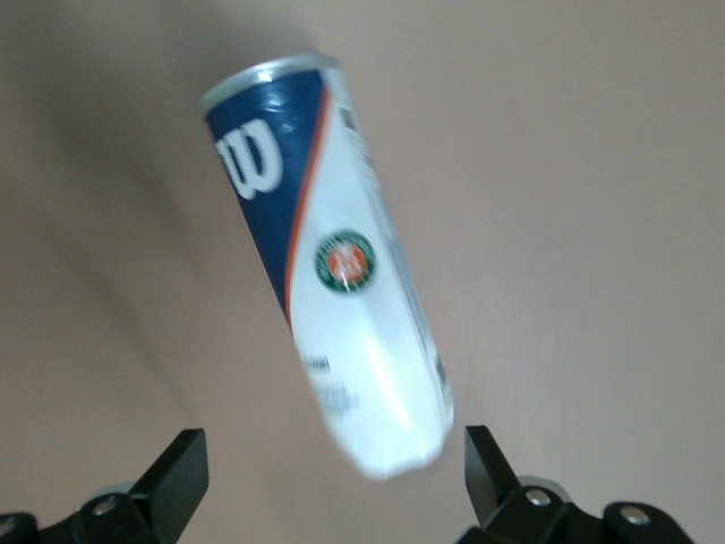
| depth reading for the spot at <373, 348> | 20.0 cm |
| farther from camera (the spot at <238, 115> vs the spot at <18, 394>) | the spot at <18, 394> |
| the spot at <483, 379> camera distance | 28.8 cm |
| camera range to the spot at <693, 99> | 25.5 cm |
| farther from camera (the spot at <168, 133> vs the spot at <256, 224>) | the spot at <168, 133> |
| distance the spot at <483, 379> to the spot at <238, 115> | 21.5 cm |
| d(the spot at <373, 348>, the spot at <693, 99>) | 24.0 cm |
